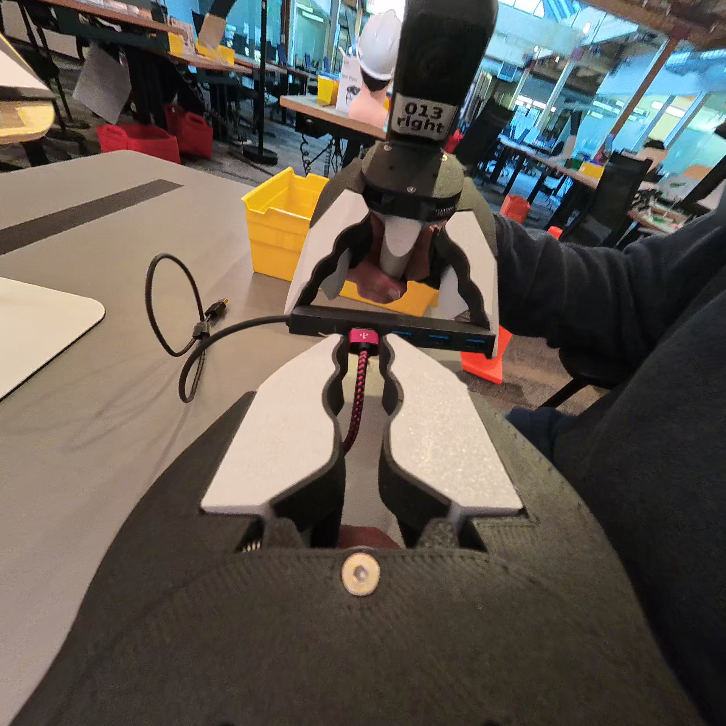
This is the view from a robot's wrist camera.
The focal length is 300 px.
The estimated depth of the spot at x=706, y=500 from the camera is 18.2 cm.
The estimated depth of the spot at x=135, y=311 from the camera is 34.1 cm.
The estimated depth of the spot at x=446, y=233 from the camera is 19.7 cm.
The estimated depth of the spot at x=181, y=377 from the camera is 27.2 cm.
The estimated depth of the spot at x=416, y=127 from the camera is 20.7 cm.
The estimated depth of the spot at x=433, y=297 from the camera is 45.1 cm.
